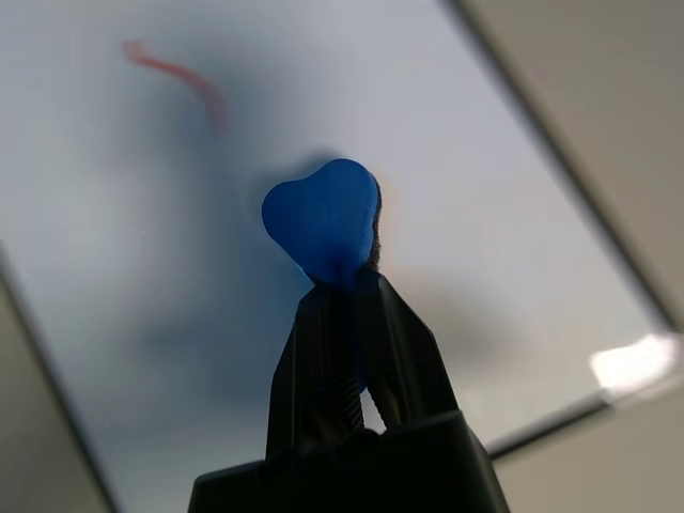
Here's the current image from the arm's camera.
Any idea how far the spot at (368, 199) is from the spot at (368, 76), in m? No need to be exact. 0.07 m.
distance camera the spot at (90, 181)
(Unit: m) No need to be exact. 0.18 m.
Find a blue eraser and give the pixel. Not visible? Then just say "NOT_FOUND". (326, 220)
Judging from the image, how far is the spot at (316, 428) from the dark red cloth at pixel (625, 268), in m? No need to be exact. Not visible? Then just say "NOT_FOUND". NOT_FOUND
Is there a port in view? No.
